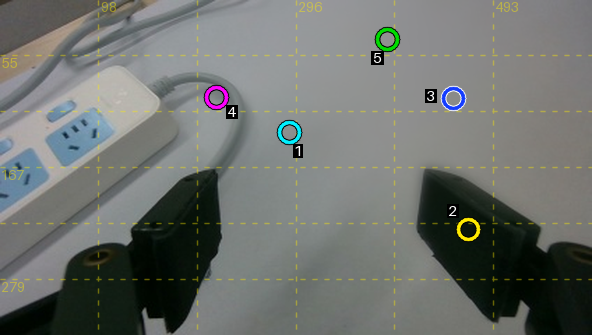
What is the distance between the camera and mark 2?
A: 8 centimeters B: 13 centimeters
A
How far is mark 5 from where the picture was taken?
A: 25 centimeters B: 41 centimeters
A
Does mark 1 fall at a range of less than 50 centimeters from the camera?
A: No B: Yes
B
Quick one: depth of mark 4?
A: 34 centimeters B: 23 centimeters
B
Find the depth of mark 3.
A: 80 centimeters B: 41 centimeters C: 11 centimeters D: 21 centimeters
D
